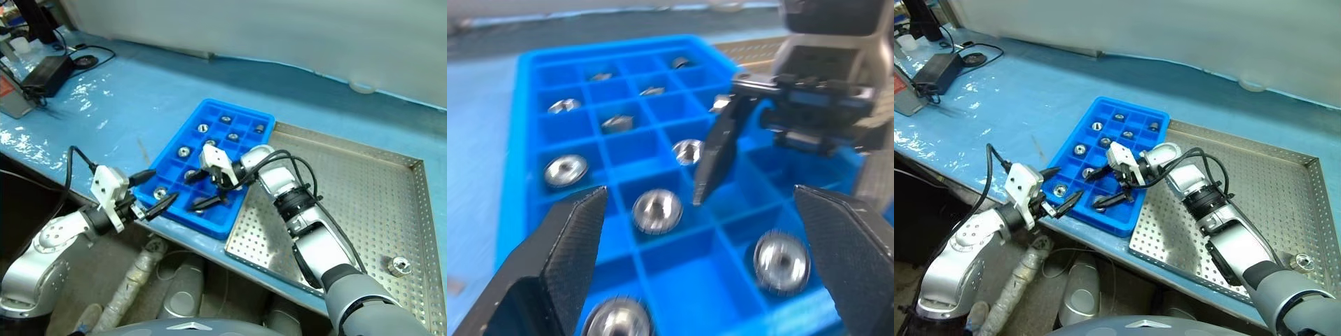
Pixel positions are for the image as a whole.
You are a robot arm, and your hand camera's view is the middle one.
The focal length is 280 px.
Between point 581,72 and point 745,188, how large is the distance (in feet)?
0.828

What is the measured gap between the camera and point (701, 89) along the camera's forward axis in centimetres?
29.7

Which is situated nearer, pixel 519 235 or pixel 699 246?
pixel 519 235

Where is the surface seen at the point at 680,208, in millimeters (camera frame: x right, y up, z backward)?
(6, -27, -193)

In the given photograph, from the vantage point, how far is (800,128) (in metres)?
0.161

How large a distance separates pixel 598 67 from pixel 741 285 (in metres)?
0.307

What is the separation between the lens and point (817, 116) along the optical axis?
15.2cm

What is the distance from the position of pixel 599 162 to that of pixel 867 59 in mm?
194

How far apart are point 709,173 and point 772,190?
6.2cm

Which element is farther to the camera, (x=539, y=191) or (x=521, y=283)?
(x=539, y=191)

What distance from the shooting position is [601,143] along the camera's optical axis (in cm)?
22.8

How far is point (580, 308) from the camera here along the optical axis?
0.076 metres

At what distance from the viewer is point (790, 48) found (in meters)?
0.150

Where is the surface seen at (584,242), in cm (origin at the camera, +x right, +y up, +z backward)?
(-2.5, -2.1, -7.9)

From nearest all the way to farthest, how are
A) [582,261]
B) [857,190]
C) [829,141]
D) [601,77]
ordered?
[582,261], [857,190], [829,141], [601,77]

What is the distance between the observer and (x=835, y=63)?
136mm

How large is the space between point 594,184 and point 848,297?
0.620 ft

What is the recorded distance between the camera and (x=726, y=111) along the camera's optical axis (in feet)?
0.564

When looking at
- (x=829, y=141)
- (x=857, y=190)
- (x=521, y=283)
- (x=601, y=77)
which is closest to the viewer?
(x=521, y=283)

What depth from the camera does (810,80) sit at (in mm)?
139

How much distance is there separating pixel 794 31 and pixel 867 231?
0.112 m

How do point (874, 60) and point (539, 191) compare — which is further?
point (539, 191)

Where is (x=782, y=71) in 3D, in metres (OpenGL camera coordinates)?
(0.061, 0.055, -0.150)
